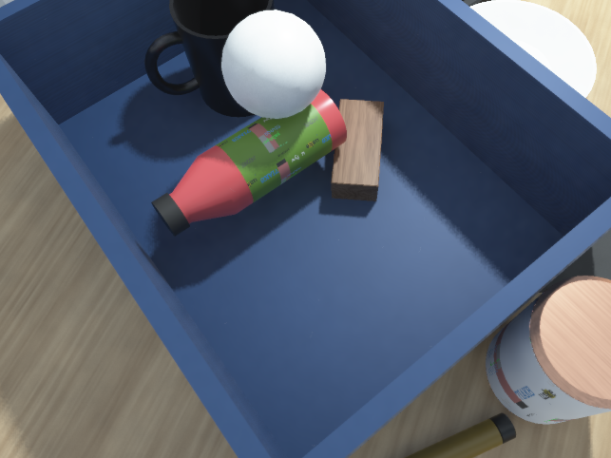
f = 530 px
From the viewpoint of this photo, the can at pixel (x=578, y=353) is 11.2 in away.
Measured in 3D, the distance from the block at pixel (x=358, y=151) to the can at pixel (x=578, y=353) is 9.0 in.
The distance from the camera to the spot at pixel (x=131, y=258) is 12.3 in.
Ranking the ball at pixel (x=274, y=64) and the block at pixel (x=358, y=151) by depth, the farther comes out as the block.
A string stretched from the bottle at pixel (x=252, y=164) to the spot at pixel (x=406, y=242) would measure 5.6 in.
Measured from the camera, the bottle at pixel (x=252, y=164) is 15.1 in away.
